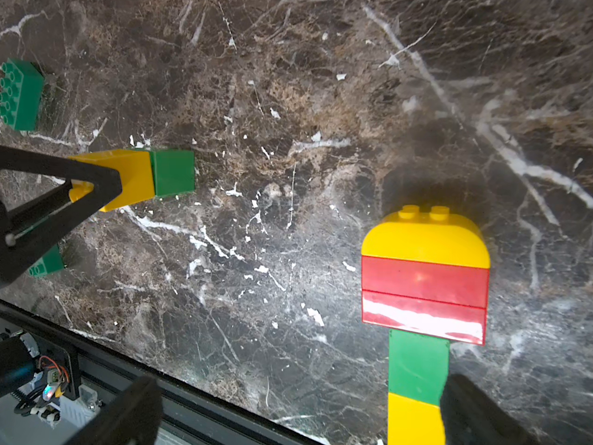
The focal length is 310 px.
**Is the yellow brick at (416, 435) left or right of the robot hand? Tell me briefly.**
Easy: right.

**Is the green brick at (419, 353) left or right of the robot hand? Tell me briefly.**
Easy: right.

**Along the approach direction, how far must the gripper still advance to reach the yellow brick at (416, 435)? Tell me briefly.**
Around 48 millimeters to go.

